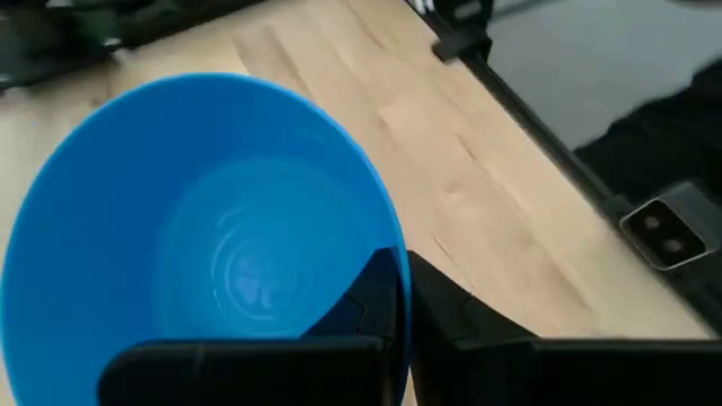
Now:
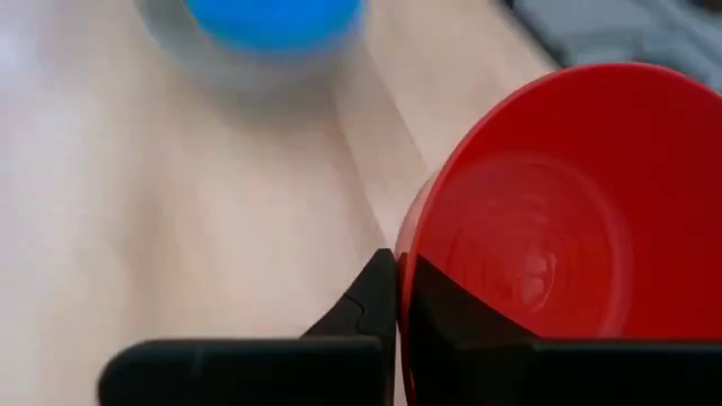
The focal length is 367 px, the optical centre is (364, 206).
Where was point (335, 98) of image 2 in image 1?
hidden
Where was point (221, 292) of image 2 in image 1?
out of view
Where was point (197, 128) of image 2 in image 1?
hidden
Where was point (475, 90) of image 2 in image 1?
[502, 236]
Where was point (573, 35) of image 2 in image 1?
[589, 129]
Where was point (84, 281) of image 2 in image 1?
out of view
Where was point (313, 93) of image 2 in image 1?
hidden
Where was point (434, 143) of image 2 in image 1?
hidden
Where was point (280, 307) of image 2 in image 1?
out of view
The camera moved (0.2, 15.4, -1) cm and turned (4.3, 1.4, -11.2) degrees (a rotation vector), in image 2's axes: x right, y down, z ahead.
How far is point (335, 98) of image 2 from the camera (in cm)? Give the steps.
Same point in image 1: hidden, so can't triangulate
Depth by eye ≈ 27.3 cm
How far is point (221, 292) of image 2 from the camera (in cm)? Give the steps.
Same point in image 1: out of view, so can't triangulate
Depth by eye ≈ 19.1 cm
